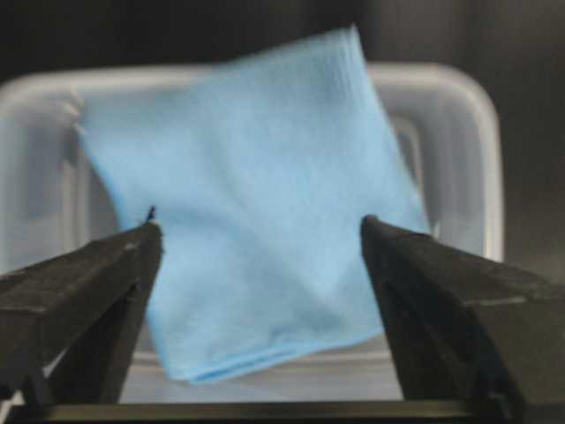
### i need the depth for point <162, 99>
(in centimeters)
26.1cm

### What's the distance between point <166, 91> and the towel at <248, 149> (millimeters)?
47mm

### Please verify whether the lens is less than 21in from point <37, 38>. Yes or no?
Yes

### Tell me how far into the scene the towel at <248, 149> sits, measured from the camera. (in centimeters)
26.1cm

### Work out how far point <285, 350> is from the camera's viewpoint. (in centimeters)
26.8cm

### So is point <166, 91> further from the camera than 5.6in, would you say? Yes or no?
Yes

